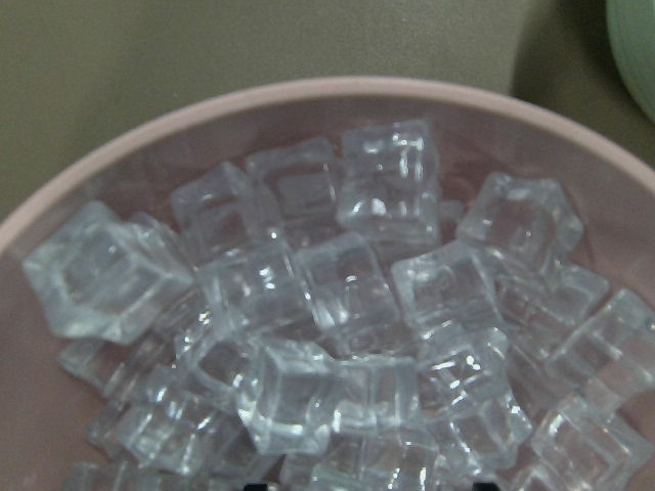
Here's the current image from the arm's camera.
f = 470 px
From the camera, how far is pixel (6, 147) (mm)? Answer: 182 mm
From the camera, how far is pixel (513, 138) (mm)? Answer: 102 mm
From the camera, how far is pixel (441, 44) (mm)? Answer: 186 mm
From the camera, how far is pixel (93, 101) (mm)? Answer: 182 mm
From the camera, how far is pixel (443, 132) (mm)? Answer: 106 mm
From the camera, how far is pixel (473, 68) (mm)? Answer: 188 mm
